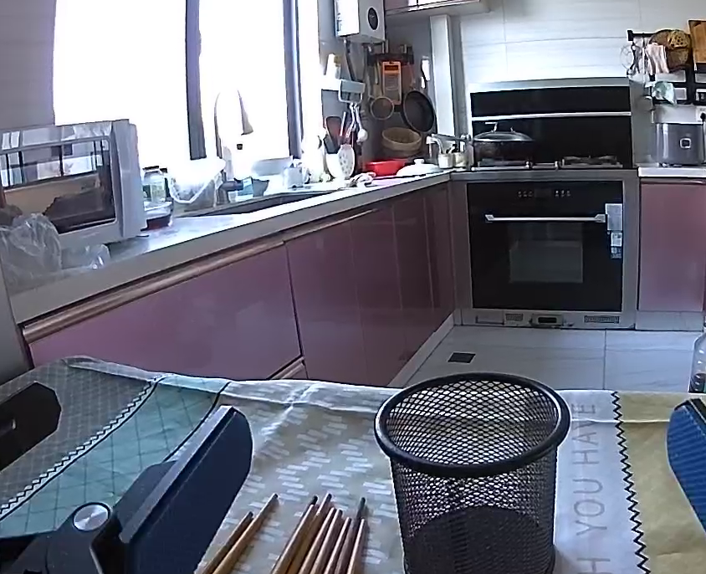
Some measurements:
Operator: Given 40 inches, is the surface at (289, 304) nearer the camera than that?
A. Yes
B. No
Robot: B.
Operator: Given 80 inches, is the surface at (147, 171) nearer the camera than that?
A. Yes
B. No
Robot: A.
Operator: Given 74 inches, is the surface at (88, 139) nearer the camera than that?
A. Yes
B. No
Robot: A.
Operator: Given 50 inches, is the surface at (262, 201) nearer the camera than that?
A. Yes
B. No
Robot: B.
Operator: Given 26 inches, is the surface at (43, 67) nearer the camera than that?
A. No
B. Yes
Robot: A.
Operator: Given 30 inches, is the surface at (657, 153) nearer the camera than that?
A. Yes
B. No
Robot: B.
